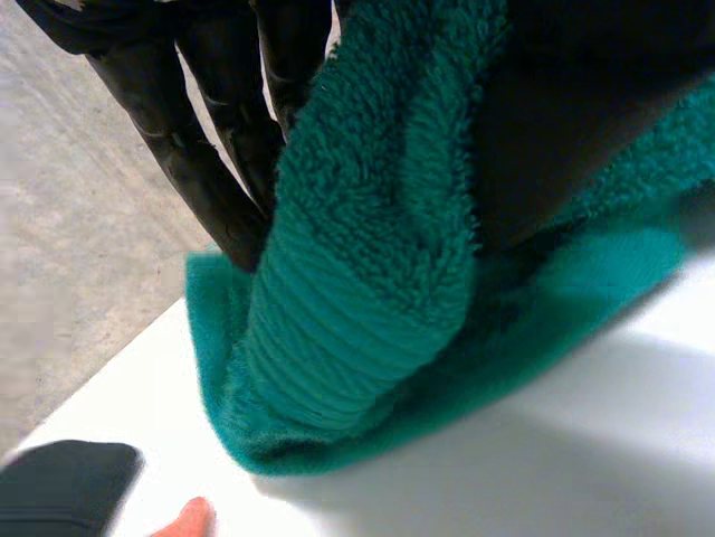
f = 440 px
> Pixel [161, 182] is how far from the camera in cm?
48.7 centimeters
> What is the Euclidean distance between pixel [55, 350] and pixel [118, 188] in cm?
17.6 centimeters
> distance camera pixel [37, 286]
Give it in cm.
42.4 centimeters
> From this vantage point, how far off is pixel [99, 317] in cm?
45.4 centimeters
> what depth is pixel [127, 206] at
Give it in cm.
46.9 centimeters
